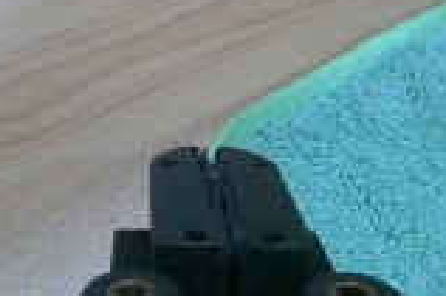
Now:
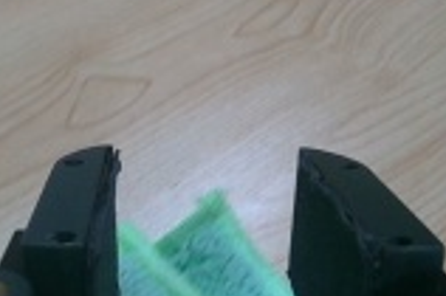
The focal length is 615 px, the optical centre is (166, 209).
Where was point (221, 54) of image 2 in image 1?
out of view
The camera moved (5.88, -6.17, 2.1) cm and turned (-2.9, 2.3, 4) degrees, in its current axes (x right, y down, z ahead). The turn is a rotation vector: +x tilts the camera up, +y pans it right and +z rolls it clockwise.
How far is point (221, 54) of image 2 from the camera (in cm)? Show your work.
In image 1: out of view, so can't triangulate
Depth by eye: about 20.2 cm
